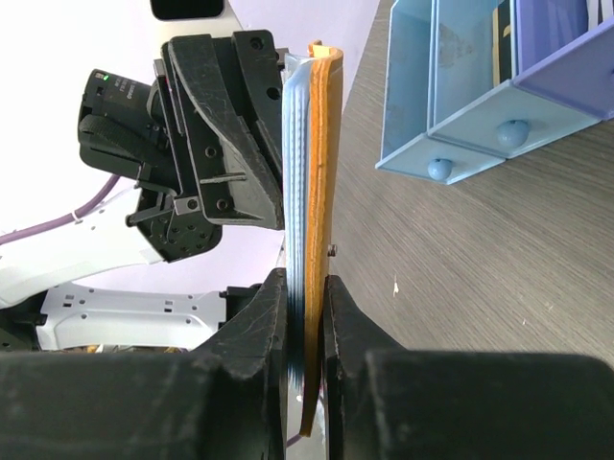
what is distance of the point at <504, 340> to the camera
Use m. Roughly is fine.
~0.29 metres
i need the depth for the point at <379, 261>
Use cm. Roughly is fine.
~48 centimetres
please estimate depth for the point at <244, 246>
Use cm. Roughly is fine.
~83 centimetres
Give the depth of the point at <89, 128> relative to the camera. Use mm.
~289 millimetres
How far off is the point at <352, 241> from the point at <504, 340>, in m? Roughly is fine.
~0.28 metres
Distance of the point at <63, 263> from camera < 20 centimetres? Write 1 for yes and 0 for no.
0
